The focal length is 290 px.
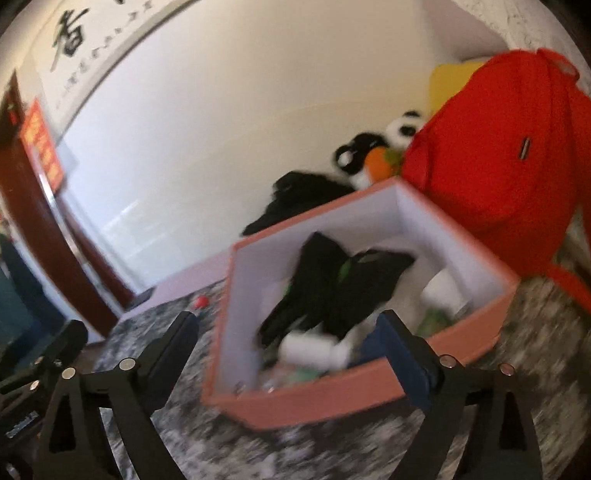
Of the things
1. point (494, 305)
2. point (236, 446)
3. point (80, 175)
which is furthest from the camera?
point (80, 175)

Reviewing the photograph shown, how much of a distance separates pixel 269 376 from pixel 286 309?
108mm

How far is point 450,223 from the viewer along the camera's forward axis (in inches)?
11.86

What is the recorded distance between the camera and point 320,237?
0.485m

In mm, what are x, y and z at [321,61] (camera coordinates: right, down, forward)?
(64, -455, 565)

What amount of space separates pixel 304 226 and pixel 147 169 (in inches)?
23.28

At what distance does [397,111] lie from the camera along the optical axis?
61.6 cm

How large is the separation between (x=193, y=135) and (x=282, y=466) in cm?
78.5

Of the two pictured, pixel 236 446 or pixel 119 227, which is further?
pixel 119 227

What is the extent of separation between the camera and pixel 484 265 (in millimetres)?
236

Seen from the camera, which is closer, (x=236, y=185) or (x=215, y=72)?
(x=215, y=72)

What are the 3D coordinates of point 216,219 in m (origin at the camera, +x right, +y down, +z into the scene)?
(-0.255, -0.068, 0.831)

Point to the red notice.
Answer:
[41,144]

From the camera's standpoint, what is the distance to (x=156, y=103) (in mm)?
632

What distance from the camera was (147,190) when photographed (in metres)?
0.782

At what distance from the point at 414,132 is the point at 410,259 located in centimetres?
30.5

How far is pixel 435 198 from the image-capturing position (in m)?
0.388

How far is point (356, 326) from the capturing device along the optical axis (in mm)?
351
